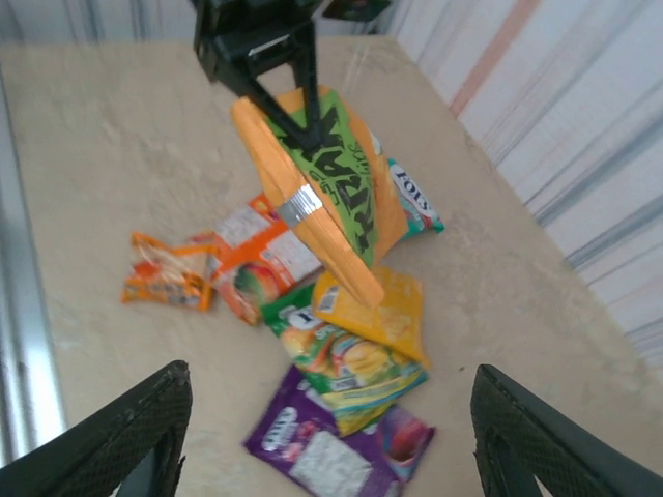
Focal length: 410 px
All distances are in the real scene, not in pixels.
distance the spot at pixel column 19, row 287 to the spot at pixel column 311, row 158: 34.9 cm.
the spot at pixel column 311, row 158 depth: 28.3 cm.
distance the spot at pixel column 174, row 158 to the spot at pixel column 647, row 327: 70.6 cm.
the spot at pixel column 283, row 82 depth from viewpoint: 69.9 cm.
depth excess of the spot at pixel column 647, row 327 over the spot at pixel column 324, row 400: 17.9 cm.
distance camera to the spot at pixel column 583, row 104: 58.1 cm.
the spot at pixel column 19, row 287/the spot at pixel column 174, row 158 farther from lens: The spot at pixel column 174, row 158.
